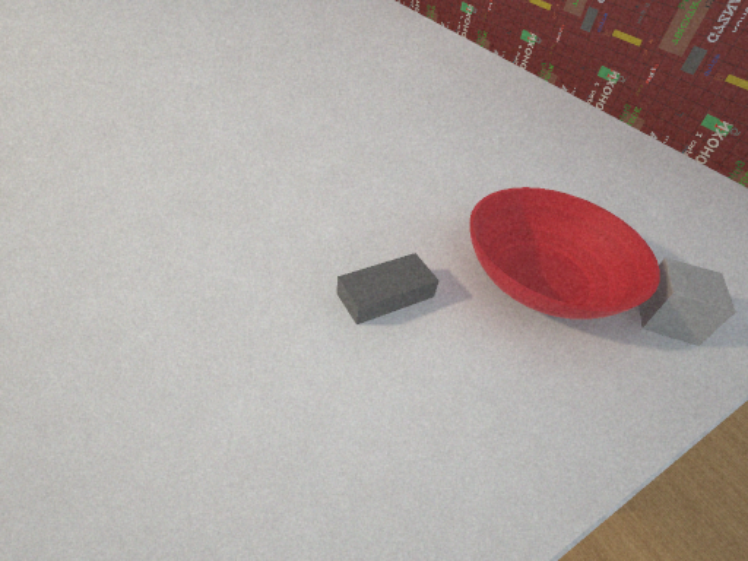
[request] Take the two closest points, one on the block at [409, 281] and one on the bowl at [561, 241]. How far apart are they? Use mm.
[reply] 30 millimeters
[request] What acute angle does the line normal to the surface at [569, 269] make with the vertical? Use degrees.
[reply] 2 degrees
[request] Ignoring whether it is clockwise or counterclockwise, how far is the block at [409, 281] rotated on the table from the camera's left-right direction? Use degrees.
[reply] 29 degrees
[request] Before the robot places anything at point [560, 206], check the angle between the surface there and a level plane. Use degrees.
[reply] 64 degrees
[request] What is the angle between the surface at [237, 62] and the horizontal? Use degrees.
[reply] 0 degrees
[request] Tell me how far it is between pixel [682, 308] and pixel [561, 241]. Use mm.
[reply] 97 millimeters
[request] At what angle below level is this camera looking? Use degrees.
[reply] 45 degrees
